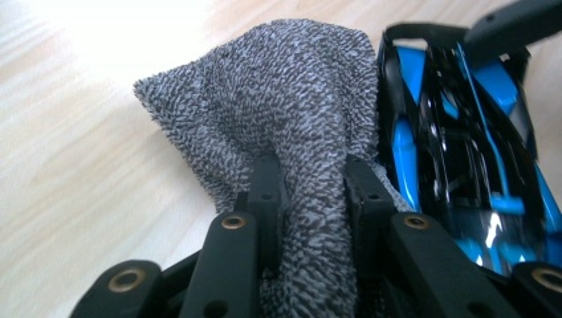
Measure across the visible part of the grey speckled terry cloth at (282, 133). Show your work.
True size ≈ 8.4 cm
Opposite edges: (239, 39), (356, 292)
Apparent size = √((356 - 239)² + (292 - 39)²) = 279 px
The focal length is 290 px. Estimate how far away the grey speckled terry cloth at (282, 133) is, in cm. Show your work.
Distance = focal length · true size / apparent size = 290 · 8.4 / 279 = 8.7 cm
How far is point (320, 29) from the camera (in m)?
0.10
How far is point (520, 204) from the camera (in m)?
0.10
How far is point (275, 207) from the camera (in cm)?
7.1
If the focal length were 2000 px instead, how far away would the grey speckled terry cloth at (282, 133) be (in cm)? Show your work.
Distance = focal length · true size / apparent size = 2000 · 8.4 / 279 = 60.2 cm
